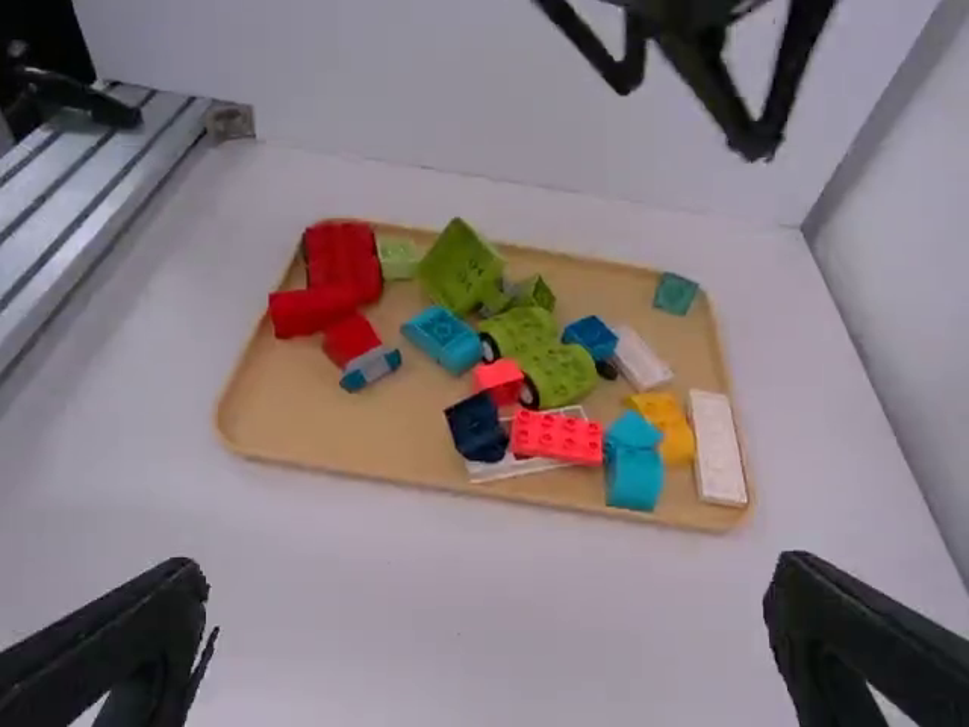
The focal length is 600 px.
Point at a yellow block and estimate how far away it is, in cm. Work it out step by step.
Pixel: (660, 408)
Opposite edges: (645, 393), (691, 462)
Size in the image = √((691 − 645)² + (462 − 393)²) = 83 px
True size ≈ 6.1 cm
Distance from the camera = focal length × true size / size in the image = 600 × 6.1 / 83 = 44.1 cm
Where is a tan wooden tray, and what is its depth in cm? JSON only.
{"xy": [283, 412], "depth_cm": 41.9}
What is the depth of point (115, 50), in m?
0.595
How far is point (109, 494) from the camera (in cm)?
36.6
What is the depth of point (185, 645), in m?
0.089
